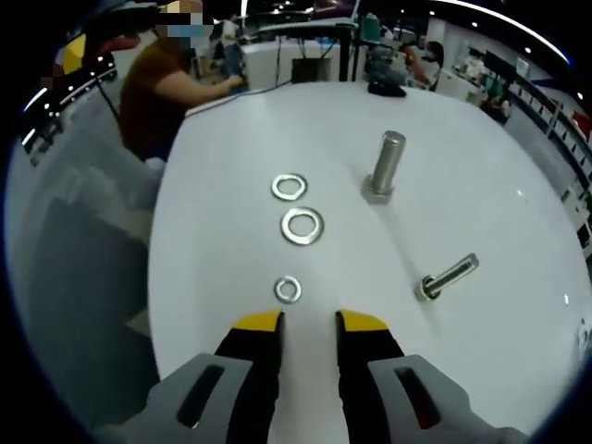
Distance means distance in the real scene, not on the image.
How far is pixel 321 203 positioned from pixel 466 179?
0.224m

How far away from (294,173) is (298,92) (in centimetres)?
28.1

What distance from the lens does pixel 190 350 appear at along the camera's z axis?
106mm

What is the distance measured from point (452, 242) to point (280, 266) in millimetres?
163

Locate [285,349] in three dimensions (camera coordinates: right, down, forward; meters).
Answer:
(-0.012, 0.081, 0.111)

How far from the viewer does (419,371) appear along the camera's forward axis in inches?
1.79

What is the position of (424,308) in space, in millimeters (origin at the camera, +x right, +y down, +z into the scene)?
(93, 63, 121)

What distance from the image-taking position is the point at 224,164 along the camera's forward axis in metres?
0.215

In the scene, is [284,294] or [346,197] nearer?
[284,294]

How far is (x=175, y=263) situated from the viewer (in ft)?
0.478

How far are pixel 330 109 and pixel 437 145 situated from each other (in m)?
0.191

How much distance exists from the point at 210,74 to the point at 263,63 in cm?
305.8

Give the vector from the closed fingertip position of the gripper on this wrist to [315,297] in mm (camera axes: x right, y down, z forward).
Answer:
(5, -12, 6)

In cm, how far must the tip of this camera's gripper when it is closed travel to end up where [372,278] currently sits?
5.4

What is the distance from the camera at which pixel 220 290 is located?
0.439 ft

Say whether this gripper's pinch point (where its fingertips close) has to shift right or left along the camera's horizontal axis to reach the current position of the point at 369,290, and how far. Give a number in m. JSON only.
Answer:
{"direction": "right", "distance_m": 0.045}

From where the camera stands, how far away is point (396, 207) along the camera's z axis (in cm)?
17.4

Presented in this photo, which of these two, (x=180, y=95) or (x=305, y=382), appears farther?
(x=180, y=95)

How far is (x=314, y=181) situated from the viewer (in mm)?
194

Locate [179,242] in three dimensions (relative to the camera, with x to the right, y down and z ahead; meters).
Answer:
(-0.114, 0.015, 0.157)

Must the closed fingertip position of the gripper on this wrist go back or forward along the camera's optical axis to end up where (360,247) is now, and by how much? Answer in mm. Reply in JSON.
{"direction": "forward", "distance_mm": 27}

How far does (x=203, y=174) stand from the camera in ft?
0.681

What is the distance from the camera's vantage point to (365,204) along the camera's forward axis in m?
0.176

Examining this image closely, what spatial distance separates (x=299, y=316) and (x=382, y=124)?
301mm

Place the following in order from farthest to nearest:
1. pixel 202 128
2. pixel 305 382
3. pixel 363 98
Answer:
pixel 363 98, pixel 202 128, pixel 305 382

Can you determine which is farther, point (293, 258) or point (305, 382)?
point (293, 258)

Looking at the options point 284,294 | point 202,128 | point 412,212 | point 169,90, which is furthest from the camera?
point 169,90
